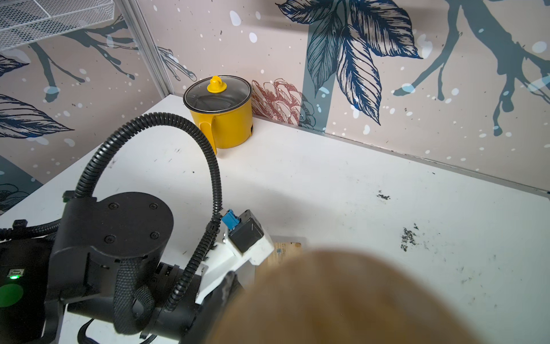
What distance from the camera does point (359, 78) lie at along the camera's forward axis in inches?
18.85

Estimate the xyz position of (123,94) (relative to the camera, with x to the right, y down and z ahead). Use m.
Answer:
(-0.508, -0.239, 0.653)

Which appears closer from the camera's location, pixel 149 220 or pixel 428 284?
pixel 149 220

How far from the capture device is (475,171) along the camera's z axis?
49.9 cm

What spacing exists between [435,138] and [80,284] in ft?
2.21

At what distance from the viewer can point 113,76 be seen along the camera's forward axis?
612 mm

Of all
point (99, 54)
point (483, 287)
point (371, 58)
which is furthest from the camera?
point (99, 54)

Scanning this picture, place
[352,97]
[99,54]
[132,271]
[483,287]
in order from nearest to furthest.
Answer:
1. [132,271]
2. [483,287]
3. [352,97]
4. [99,54]

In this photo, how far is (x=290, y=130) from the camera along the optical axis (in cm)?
58.9

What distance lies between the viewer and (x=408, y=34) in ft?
1.28

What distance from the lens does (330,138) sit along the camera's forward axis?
1.847 feet

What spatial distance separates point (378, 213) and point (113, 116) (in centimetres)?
83.6

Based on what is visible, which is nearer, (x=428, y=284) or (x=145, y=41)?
(x=428, y=284)

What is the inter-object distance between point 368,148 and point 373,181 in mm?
108

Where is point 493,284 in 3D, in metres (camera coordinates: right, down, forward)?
(0.377, 0.184, 0.330)

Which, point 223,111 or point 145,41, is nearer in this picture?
point 223,111

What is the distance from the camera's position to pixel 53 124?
522mm

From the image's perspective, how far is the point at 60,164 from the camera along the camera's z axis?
0.56 metres

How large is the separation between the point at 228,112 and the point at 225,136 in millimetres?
70

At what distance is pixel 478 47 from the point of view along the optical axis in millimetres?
359

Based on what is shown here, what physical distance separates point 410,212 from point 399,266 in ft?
0.40

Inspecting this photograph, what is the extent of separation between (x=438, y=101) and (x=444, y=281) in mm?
353

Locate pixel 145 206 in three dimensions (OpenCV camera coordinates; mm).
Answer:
(-111, 29, 167)
